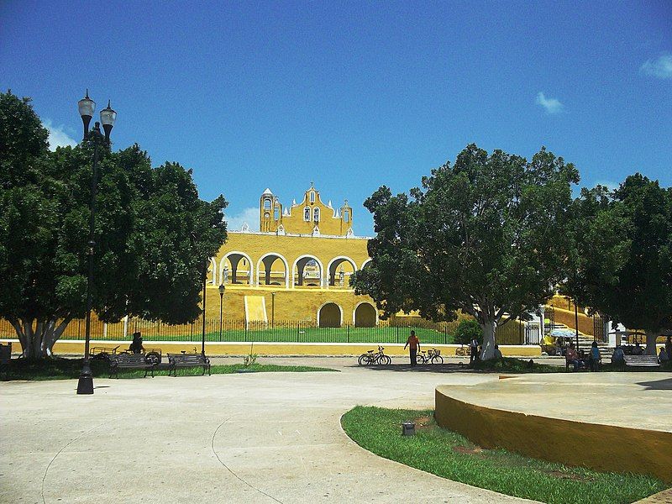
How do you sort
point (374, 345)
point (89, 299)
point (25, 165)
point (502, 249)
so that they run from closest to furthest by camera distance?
point (89, 299)
point (25, 165)
point (502, 249)
point (374, 345)

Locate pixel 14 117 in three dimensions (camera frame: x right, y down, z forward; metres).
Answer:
(-9.47, -3.98, 19.31)

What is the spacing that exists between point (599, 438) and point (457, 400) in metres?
2.61

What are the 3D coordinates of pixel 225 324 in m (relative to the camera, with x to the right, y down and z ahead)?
(-7.15, 4.70, 42.38)

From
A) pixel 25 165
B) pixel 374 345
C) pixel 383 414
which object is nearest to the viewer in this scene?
pixel 383 414

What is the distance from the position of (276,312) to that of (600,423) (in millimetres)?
46900

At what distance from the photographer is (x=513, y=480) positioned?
19.5ft

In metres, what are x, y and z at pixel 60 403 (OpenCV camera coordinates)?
(-5.14, 2.83, 12.23)

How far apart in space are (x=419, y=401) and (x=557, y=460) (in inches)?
269

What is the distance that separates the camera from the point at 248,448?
7824 millimetres

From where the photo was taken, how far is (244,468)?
6.76 metres

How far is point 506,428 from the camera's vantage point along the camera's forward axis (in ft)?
23.7

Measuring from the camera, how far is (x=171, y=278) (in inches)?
840

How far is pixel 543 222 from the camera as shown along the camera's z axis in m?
23.1

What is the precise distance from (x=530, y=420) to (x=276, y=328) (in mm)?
33331

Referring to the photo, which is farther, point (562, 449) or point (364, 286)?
point (364, 286)

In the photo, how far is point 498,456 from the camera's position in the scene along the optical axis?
23.1 ft

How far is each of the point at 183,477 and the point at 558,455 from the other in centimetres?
370

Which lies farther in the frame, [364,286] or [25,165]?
[364,286]

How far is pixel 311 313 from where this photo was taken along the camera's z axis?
2078 inches

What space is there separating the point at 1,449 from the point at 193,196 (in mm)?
19055

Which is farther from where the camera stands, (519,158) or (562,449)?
(519,158)

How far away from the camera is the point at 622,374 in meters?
14.1
